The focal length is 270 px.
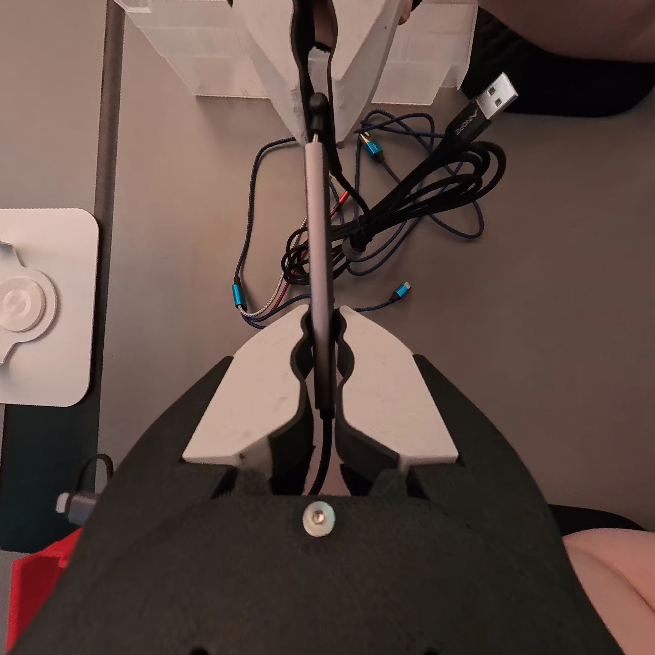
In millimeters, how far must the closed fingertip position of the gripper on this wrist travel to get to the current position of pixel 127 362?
282

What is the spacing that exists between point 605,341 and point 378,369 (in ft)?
1.032

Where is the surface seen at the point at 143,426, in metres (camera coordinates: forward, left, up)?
(0.305, 0.204, -0.110)

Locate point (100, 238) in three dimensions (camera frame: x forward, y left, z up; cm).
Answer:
(31.8, 26.3, 10.3)

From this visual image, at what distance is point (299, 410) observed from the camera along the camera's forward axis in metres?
0.075

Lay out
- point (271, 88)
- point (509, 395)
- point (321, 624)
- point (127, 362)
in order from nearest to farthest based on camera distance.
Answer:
point (321, 624) → point (271, 88) → point (509, 395) → point (127, 362)

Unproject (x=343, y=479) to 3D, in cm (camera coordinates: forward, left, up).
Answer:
(28.5, -1.7, -15.7)

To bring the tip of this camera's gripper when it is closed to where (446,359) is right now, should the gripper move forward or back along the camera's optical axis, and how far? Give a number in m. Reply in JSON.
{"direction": "forward", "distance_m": 0.138}

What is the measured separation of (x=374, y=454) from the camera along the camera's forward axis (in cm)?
6.6

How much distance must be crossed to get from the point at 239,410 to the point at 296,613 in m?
0.045

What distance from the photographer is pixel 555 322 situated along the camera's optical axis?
274 mm

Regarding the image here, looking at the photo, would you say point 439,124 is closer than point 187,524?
No

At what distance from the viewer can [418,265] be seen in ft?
0.943

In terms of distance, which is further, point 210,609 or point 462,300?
point 462,300

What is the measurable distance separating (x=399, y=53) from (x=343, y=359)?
0.946 ft

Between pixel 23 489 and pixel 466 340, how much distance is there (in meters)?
0.519

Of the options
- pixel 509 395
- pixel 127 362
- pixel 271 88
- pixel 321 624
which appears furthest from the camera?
pixel 127 362

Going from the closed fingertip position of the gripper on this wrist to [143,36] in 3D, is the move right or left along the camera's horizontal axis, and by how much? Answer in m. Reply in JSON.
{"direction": "left", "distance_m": 0.214}

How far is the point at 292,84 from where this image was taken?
0.105 m

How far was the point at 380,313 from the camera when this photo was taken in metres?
0.289

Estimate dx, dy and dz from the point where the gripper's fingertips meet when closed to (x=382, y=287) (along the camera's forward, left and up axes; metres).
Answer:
(0.146, -0.058, 0.033)

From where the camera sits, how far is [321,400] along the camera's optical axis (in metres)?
0.113

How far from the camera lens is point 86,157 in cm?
32.2

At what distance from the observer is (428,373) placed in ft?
0.286

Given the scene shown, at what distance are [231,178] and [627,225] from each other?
0.410 m

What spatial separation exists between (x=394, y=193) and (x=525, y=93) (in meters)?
0.236

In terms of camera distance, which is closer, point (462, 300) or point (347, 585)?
point (347, 585)
